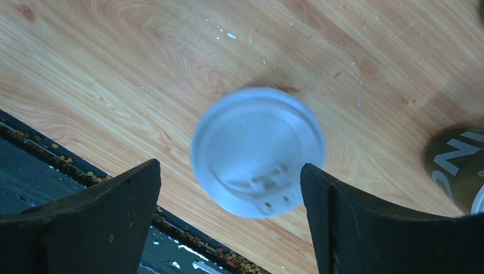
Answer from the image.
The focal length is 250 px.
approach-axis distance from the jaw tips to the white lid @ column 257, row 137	15 millimeters
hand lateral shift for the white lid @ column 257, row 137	Right 17 millimeters
